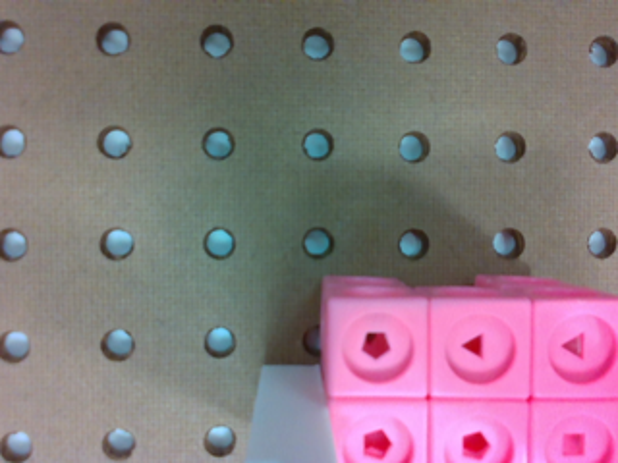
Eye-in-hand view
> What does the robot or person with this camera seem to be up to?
It may be handling or inspecting a cluster of pink cubes near a pegboard, though a single photo doesn't make the task certain.
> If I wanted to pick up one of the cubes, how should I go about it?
Grip it gently by two opposite sides and ease it away from its neighbours, since the cubes sit tightly together.
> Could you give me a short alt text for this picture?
Pink cubes with shaped holes in their round studs sit at the lower right in front of a brown pegboard.
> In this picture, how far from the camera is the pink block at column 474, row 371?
Depth: 10.9 cm.
